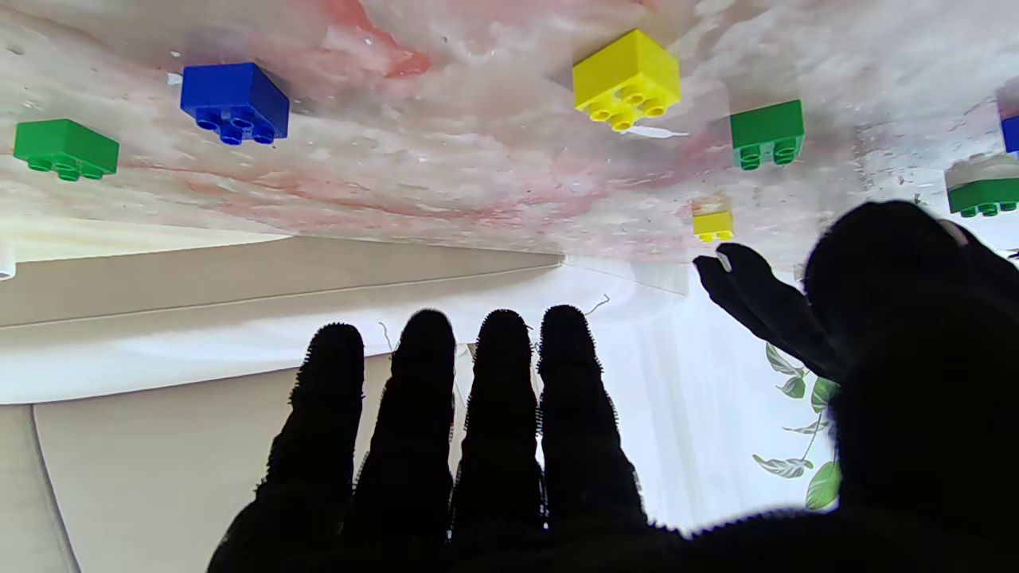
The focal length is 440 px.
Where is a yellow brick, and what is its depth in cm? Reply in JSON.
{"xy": [628, 79], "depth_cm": 16.7}
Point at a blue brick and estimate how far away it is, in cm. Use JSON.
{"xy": [235, 99], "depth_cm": 18.1}
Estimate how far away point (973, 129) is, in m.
0.246
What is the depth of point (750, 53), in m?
0.182
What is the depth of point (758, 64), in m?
0.189
